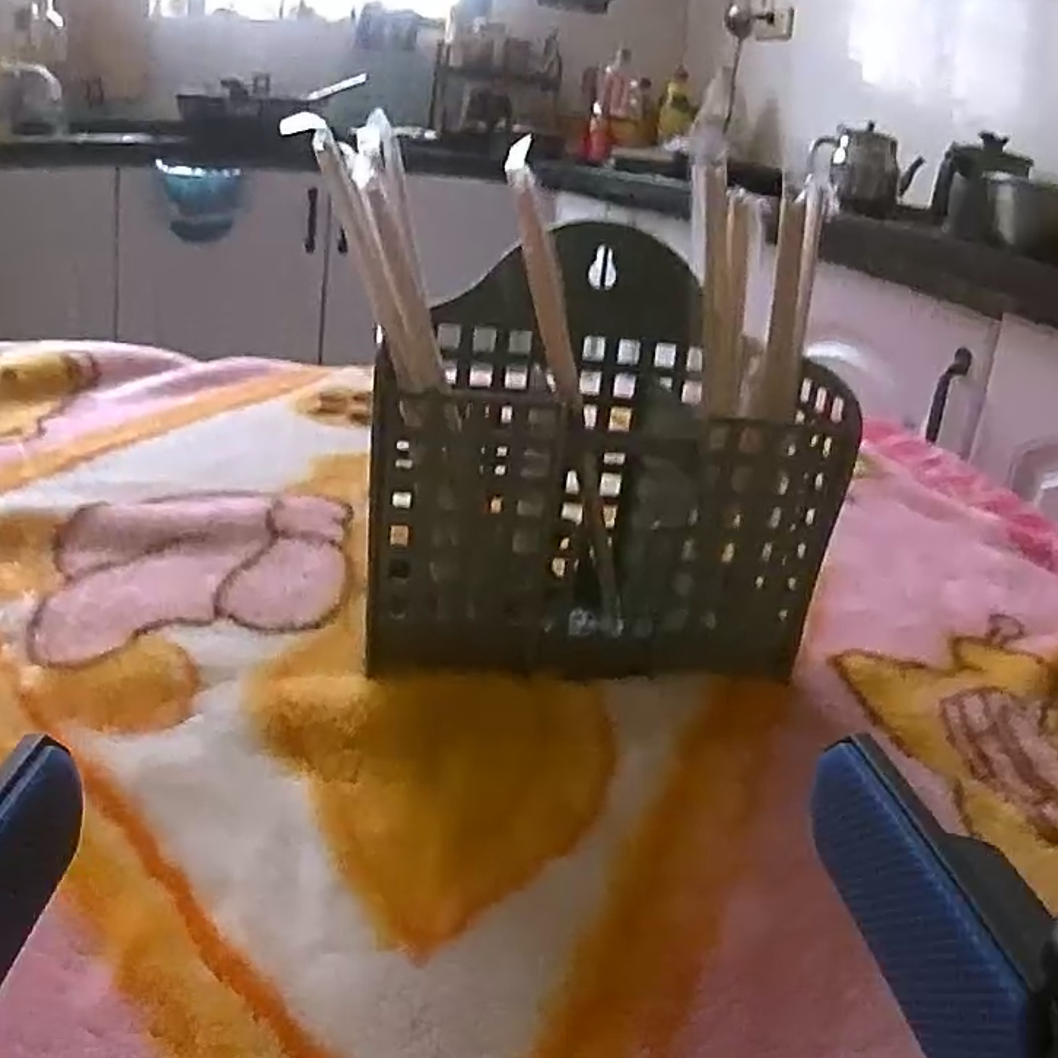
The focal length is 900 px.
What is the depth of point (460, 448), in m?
0.304
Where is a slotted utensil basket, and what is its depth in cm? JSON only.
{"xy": [721, 511], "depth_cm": 31.8}
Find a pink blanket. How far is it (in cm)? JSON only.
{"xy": [438, 1038], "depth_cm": 18.5}
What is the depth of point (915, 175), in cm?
117.8
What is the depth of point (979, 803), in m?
0.271
